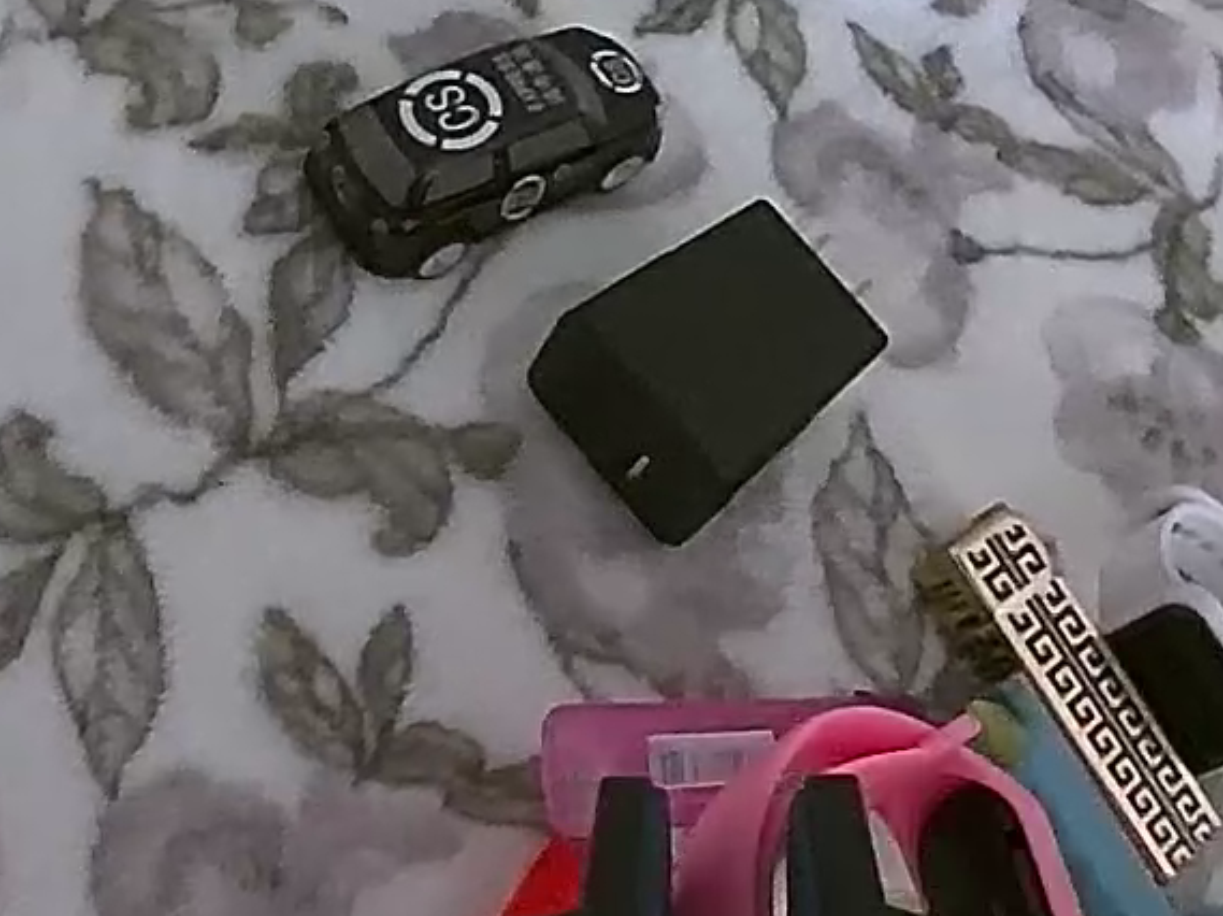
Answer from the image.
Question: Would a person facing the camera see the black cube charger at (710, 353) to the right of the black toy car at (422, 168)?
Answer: no

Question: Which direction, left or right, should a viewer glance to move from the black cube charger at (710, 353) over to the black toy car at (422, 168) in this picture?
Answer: left

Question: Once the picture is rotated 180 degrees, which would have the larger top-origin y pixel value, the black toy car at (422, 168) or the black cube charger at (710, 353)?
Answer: the black toy car

